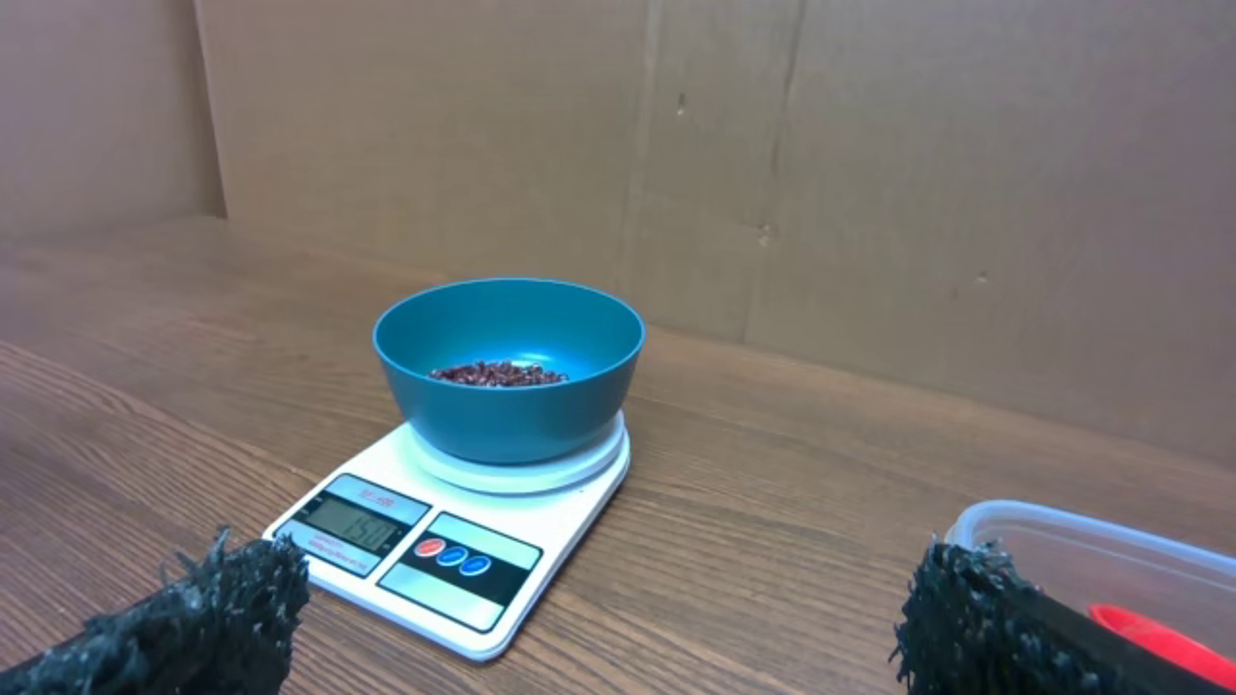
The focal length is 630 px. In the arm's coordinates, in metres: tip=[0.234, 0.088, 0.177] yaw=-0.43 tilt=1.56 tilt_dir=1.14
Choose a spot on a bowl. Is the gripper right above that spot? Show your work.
Bowl: at (555, 325)
Going straight down, the gripper lands: below the image
Error right in the image ≈ -0.036 m
Error up in the image ≈ 0.362 m
Image right, in the arm's axes = (cos(yaw), sin(yaw)) = (cos(-0.43), sin(-0.43)) = (0.909, -0.417)
Image up, in the arm's axes = (-sin(yaw), cos(yaw)) = (0.417, 0.909)
Move = error right * image right + error up * image up = -0.036 * (0.909, -0.417) + 0.362 * (0.417, 0.909) = (0.118, 0.344) m
Target = tip + move = (0.234, 0.088) + (0.118, 0.344) = (0.352, 0.432) m
Length of the move = sqrt(0.118^2 + 0.344^2) = 0.364 m
Lined up (within 0.02 m)? 0.364 >= 0.02, so no
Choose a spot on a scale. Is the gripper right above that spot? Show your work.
Scale: at (435, 537)
Going straight down, the gripper lands: below the image
Error right in the image ≈ -0.084 m
Error up in the image ≈ 0.190 m
Image right, in the arm's axes = (cos(yaw), sin(yaw)) = (cos(-0.43), sin(-0.43)) = (0.909, -0.417)
Image up, in the arm's axes = (-sin(yaw), cos(yaw)) = (0.417, 0.909)
Move = error right * image right + error up * image up = -0.084 * (0.909, -0.417) + 0.190 * (0.417, 0.909) = (0.003, 0.208) m
Target = tip + move = (0.234, 0.088) + (0.003, 0.208) = (0.237, 0.296) m
Length of the move = sqrt(0.003^2 + 0.208^2) = 0.208 m
Lined up (within 0.02 m)? 0.208 >= 0.02, so no
